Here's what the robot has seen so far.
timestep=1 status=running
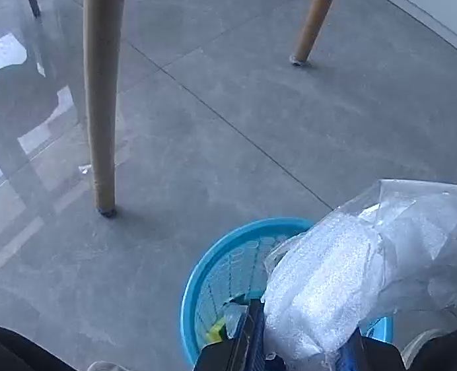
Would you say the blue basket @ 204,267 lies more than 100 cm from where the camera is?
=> No
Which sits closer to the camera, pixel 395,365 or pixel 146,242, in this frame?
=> Pixel 395,365
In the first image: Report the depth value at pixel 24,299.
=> 69.3 cm
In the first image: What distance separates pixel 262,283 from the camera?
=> 67.0 cm
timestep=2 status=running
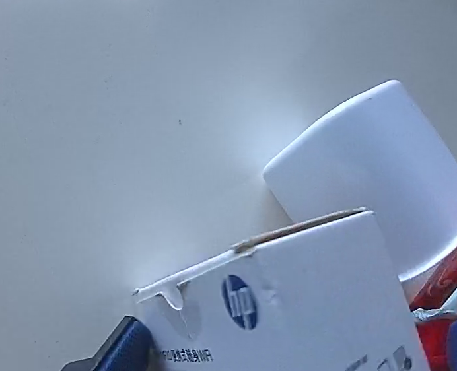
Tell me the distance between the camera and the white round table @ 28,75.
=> 12.9 cm
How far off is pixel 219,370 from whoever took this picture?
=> 8.4 cm
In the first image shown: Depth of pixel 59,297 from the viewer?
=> 70.1 cm
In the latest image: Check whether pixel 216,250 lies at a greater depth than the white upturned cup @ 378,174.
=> Yes
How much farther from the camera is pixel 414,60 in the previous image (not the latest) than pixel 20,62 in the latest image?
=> 99.7 cm
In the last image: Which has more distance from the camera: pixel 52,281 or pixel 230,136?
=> Pixel 230,136
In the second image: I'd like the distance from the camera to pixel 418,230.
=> 11.6 cm
